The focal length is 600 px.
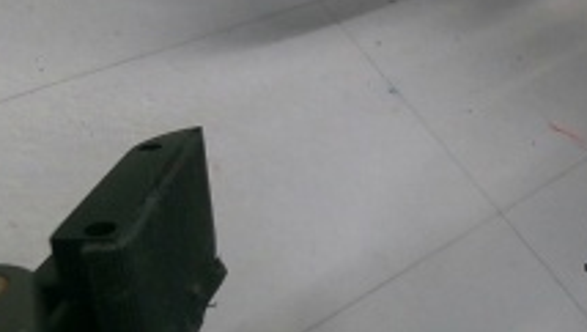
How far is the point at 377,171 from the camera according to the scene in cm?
16.8

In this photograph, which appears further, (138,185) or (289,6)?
(289,6)

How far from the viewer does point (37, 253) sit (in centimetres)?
14.4

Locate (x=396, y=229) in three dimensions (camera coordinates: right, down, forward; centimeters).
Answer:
(2.8, 1.7, 15.7)

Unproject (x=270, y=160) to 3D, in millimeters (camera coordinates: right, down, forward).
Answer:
(-6, -1, 166)

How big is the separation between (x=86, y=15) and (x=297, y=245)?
9.6 centimetres

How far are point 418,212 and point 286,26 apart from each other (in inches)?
3.01

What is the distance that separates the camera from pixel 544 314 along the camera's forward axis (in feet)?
0.480

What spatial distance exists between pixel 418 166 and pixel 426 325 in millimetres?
49

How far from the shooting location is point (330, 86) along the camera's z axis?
18.4cm

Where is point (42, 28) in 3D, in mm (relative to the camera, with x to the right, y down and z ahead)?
(-71, -38, 185)

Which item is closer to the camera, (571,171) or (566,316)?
(566,316)

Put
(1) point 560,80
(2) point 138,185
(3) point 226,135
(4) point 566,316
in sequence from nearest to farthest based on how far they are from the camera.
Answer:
(2) point 138,185
(4) point 566,316
(3) point 226,135
(1) point 560,80

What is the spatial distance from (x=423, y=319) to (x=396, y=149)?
2.07 inches

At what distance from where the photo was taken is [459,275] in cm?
15.1

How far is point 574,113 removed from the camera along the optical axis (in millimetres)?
190

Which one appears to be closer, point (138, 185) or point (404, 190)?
point (138, 185)

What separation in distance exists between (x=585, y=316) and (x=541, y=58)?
0.096 m

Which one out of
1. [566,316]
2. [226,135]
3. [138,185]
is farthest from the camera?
[226,135]

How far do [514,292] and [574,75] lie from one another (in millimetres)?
92

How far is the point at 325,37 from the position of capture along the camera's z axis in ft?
0.644

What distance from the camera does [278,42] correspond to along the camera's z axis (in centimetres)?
19.3

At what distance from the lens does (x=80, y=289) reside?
3.12 inches
